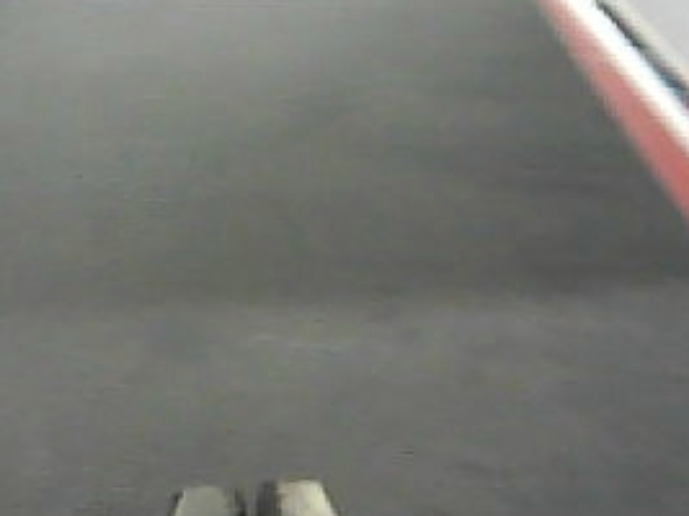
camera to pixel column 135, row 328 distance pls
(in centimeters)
63.1 centimeters
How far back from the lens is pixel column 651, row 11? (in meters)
1.052 meters
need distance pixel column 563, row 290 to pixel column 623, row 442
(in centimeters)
14.5 centimeters
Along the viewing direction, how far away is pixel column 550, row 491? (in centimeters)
50.7 centimeters
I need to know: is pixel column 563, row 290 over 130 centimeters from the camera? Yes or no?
No
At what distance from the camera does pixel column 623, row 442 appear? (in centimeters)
54.1 centimeters
